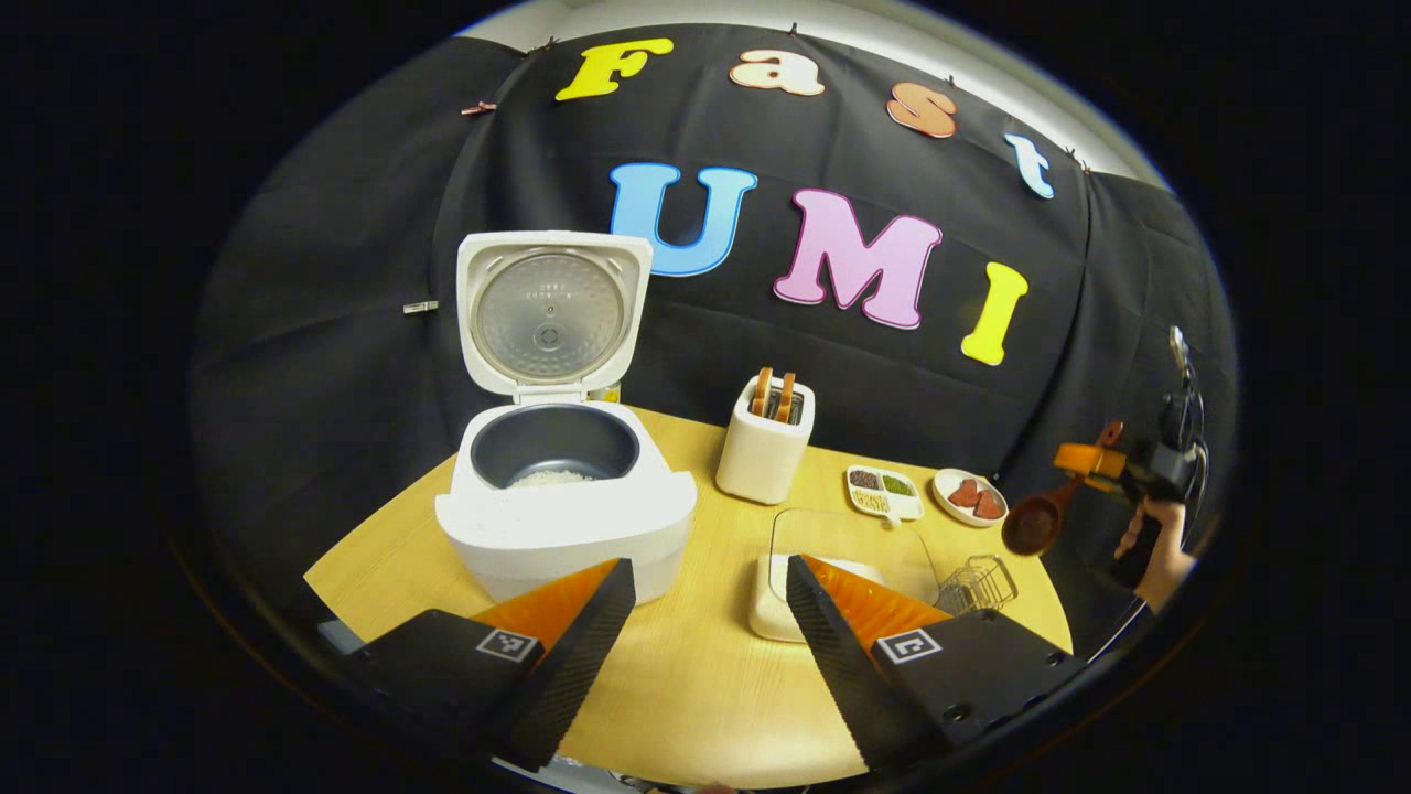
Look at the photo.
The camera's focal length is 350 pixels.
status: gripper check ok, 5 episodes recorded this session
### In this picture, how far from the camera is the object near column 764, row 452?
50.1 centimeters.

### In the real world, how wide is the object near column 764, row 452?
12.0 centimeters.

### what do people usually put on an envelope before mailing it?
A postage stamp and address

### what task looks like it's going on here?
Preparing or cooking food

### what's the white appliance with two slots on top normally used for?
Toasting bread

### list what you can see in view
An open rice cooker, a toaster with bread, a divided dish of small foods, a plate of reddish food, a clear-lidded white container, a wire basket, a brown ladle held by a second gripper, and colorful letters on a black backdrop.

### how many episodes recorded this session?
5 episodes have been recorded this session.

